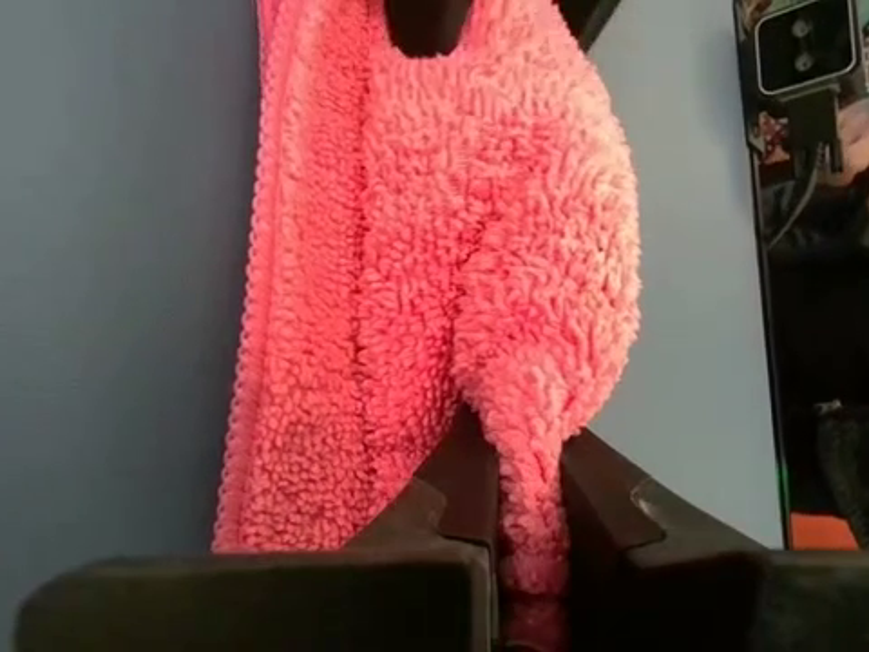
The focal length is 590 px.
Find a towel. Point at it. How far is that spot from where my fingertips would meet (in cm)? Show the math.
Where the fingertips would meet: at (515, 433), depth ~ 11.0 cm
Towel: at (446, 250), depth ~ 10.9 cm
Forward = object depth - fingertip depth = 10.9 - 11.0 = -0.1 cm
Right of the fingertips ~ -1.3 cm
Down from the fingertips ~ -3.4 cm
Straight-line distance = sqrt(forward**2 + right**2 + down**2) = sqrt((-0.1)**2 + (-1.3)**2 + (-3.4)**2) = 3.6 cm
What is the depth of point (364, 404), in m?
0.110
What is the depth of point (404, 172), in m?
0.112
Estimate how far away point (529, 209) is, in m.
0.103
